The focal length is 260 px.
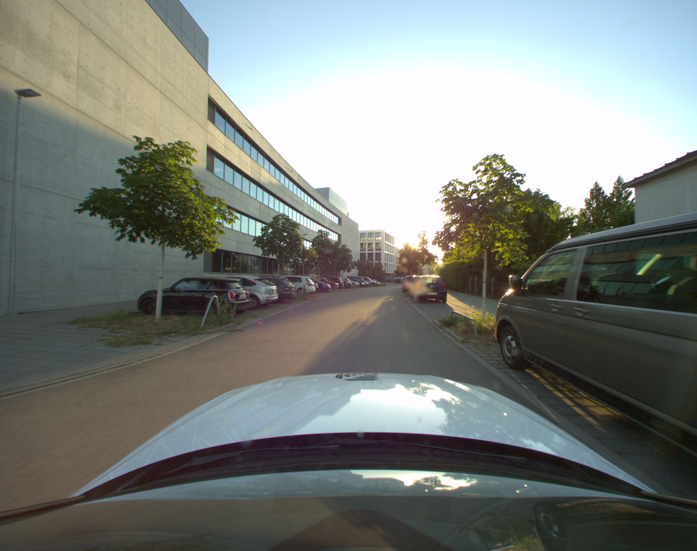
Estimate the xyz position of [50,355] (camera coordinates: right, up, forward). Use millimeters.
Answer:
(-5533, -1463, 4768)

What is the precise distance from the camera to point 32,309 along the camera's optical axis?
29.4ft

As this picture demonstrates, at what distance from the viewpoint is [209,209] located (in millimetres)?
7778

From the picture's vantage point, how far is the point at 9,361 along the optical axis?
4408mm

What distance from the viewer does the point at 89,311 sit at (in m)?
9.15

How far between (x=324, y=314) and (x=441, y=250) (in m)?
4.85

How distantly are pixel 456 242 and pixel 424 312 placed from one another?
3.93 metres

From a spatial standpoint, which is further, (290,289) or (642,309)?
(290,289)

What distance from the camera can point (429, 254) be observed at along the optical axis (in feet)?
59.3

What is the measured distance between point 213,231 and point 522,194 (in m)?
9.12

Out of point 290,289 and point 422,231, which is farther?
point 422,231

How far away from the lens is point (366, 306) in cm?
1256

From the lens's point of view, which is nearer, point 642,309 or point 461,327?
point 642,309

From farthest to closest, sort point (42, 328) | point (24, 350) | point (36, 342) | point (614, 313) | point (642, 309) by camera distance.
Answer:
1. point (42, 328)
2. point (36, 342)
3. point (24, 350)
4. point (614, 313)
5. point (642, 309)

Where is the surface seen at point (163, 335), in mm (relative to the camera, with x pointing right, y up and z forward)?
(-4671, -1499, 6426)

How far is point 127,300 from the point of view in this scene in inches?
488

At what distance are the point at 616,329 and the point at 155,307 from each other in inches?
460

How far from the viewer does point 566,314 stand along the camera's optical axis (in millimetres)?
2942

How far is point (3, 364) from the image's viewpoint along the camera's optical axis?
14.1 ft

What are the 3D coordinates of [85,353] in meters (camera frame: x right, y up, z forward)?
(-5.12, -1.50, 4.98)

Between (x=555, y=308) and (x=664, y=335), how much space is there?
119cm

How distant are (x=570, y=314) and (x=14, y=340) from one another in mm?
9942

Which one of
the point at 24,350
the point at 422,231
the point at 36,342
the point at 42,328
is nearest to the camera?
the point at 24,350
